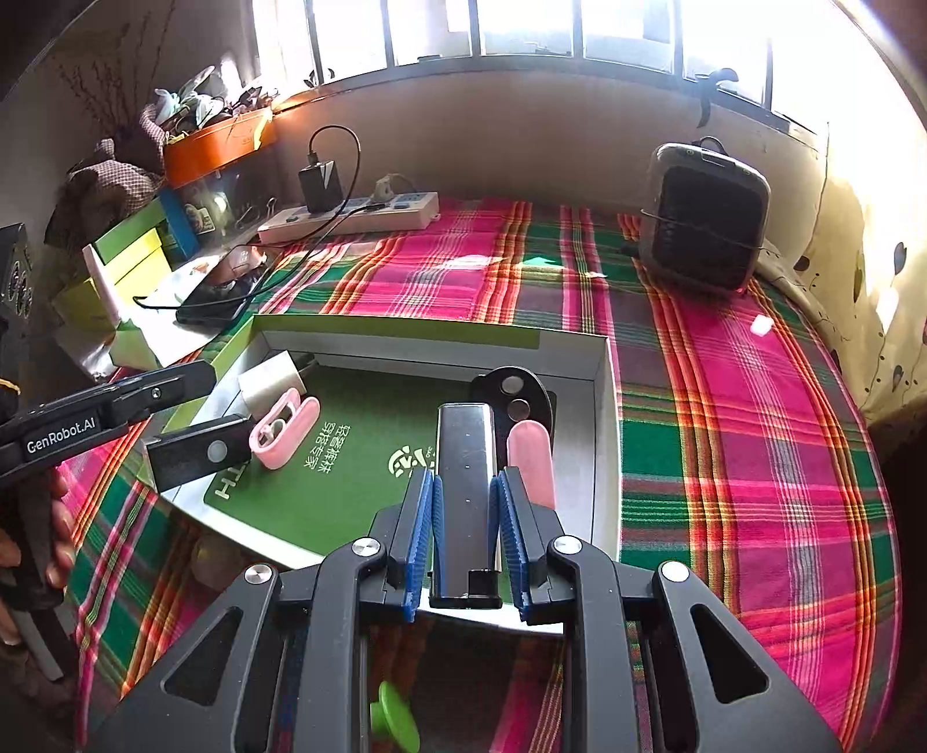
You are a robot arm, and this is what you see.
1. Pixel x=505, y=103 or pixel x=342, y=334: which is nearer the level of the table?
Pixel x=342, y=334
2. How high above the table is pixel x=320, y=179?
2.8 inches
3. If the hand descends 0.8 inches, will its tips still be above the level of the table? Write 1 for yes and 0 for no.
1
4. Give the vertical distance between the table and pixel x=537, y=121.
4.5 inches
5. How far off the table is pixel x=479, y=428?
2.0 inches
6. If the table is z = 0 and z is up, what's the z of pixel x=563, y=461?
0.0 inches
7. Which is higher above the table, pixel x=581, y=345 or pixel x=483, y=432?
Pixel x=483, y=432
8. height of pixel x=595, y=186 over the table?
1.1 inches
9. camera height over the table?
6.1 inches
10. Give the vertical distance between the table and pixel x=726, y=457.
0.0 inches
